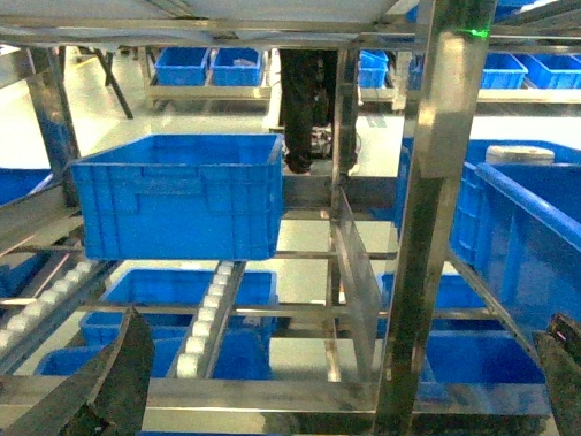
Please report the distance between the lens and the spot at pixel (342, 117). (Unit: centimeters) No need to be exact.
104 cm
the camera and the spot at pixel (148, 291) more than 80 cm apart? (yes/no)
yes
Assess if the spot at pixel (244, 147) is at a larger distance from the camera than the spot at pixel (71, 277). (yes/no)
yes
